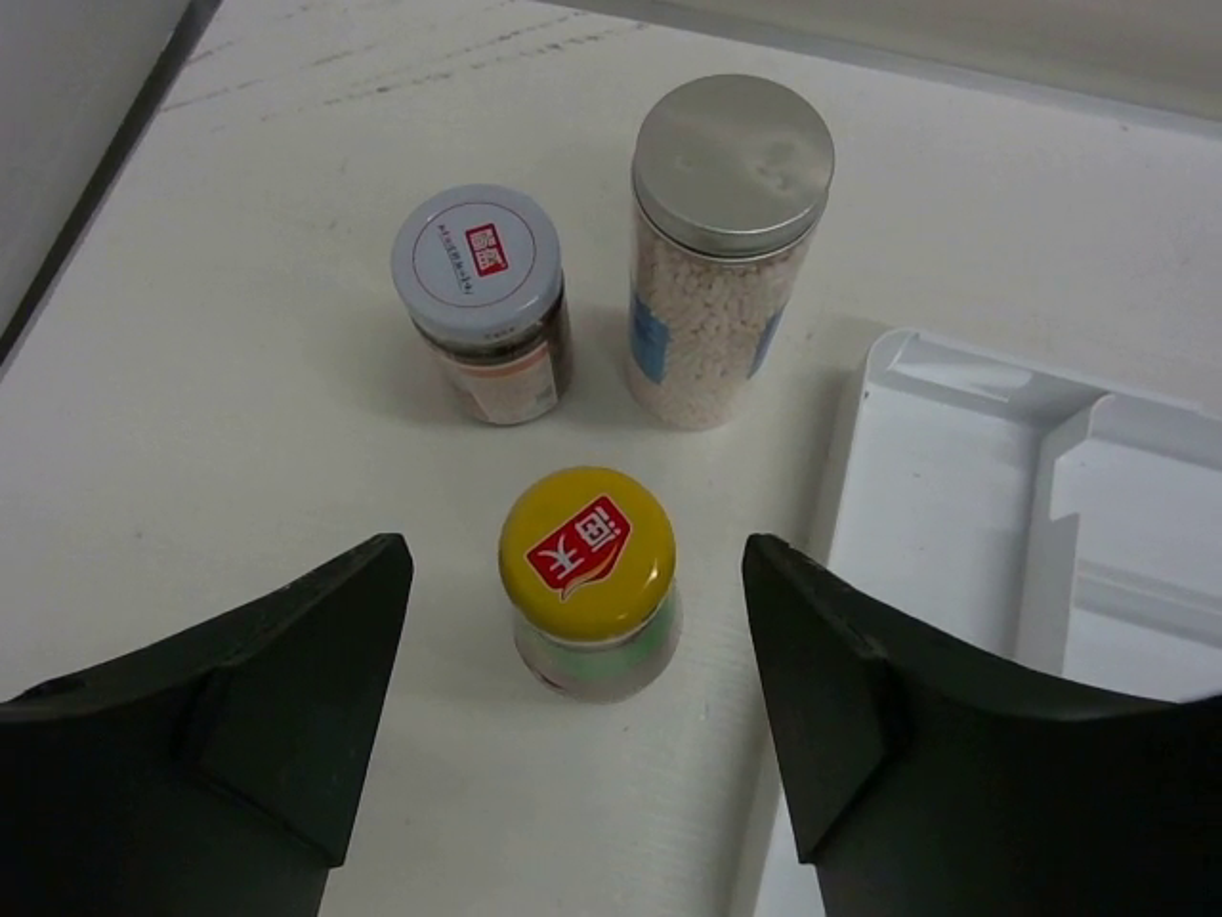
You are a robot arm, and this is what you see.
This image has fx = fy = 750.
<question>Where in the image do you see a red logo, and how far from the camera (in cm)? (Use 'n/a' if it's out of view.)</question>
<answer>(487, 251), 26.6 cm</answer>
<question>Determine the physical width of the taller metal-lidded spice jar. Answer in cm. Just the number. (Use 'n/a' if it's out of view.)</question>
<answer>5.3</answer>
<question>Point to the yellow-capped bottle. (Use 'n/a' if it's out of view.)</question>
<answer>(589, 574)</answer>
